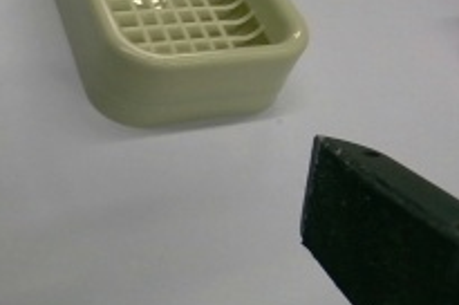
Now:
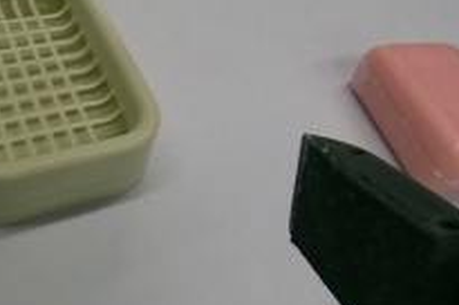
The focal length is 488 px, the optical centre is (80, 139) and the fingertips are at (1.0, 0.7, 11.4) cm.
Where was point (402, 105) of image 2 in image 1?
out of view
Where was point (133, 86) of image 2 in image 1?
[276, 3]
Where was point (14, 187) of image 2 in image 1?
[158, 79]
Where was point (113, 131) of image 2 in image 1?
[254, 44]
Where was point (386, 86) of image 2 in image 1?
out of view
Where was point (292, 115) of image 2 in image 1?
[416, 66]
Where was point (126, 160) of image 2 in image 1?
[269, 71]
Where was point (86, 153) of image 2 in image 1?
[231, 55]
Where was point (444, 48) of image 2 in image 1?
out of view
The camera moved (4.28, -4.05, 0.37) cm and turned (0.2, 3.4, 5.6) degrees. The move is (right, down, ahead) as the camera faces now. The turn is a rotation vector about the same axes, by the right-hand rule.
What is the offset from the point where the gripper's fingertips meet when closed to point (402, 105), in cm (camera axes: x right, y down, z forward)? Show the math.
Same point in image 1: out of view, so can't triangulate
Depth ≈ 23.2 cm
Right of the camera = (x - centre x) · depth / focal length = (402 - 80) · 23.2 / 488 = 15.3 cm
Down from the camera = (y - centre y) · depth / focal length = (105 - 139) · 23.2 / 488 = -1.6 cm
Offset = (right, down, depth) - fingertips = (15.3, -1.6, 23.2) - (1.0, 0.7, 11.4) = (14.3, -2.3, 11.8) cm
Between the fingers? no
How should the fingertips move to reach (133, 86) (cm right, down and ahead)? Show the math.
Same point in image 1: (276, 3)
Lens distortion: small
Corrected for the turn = (276, 3) rotated by (-0.2, -3.4, -5.6) degrees = (229, -9)
Parallax in x = 229 - 133 = 96 px
Pixels from centre = 229 - 80 = 149 px
Depth = (focal length · move right - pixels from centre · move ahead) / parallax = (488 · 4.28 - 149 · 0.37) / 96 = (2088.64 - 55.13) / 96 = 2033.51 / 96 = 21.2 cm
Right of the camera = (x - centre x) · depth / focal length = (133 - 80) · 21.2 / 488 = 2.3 cm
Down from the camera = (y - centre y) · depth / focal length = (86 - 139) · 21.2 / 488 = -2.3 cm
Offset = (right, down, depth) - fingertips = (2.3, -2.3, 21.2) - (1.0, 0.7, 11.4) = (1.3, -3.0, 9.8) cm
Between the fingers? no
